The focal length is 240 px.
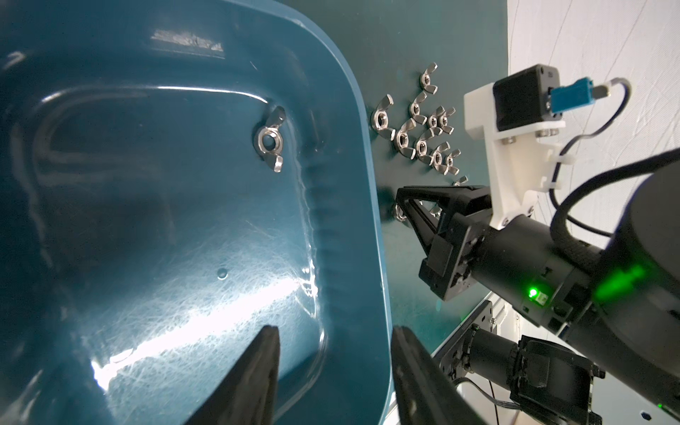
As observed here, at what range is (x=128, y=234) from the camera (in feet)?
0.40

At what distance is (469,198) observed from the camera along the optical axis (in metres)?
0.19

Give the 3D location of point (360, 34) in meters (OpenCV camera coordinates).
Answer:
(0.021, -0.150, 0.220)

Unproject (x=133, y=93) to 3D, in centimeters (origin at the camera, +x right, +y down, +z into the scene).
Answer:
(-10.4, -5.5, 12.1)

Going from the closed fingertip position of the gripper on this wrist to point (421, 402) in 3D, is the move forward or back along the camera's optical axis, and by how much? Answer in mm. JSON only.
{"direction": "back", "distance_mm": 29}

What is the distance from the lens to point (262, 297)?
0.549ft

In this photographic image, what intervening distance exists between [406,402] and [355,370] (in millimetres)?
117

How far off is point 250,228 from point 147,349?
0.264ft

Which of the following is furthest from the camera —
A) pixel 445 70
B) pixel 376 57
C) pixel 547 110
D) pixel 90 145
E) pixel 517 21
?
pixel 517 21

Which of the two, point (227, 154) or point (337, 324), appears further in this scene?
point (337, 324)

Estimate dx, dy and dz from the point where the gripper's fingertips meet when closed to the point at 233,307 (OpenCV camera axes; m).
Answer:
(-0.068, 0.011, 0.061)

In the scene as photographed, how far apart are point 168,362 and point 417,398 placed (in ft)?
0.46

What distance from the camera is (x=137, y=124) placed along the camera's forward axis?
0.402 feet

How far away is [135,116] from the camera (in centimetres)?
12.2

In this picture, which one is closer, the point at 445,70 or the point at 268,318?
the point at 268,318

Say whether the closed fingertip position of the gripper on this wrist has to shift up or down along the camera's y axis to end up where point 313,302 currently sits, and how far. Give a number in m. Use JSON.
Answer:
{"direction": "down", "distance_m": 0.023}

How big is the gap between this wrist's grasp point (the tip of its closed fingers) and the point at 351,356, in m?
0.11

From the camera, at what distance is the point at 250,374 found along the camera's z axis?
68mm

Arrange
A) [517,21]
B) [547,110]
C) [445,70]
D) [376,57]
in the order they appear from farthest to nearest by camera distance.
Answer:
[517,21] → [445,70] → [376,57] → [547,110]

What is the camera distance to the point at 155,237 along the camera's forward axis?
0.13 m

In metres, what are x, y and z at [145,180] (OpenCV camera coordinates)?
(-0.101, -0.013, 0.125)

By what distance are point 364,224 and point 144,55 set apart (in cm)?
14.3

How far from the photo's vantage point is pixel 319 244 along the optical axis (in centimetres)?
19.1

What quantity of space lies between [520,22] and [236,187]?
2.151ft

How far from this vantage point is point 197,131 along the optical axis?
139 mm

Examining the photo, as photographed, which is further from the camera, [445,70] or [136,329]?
[445,70]

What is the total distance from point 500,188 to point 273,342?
0.522 feet
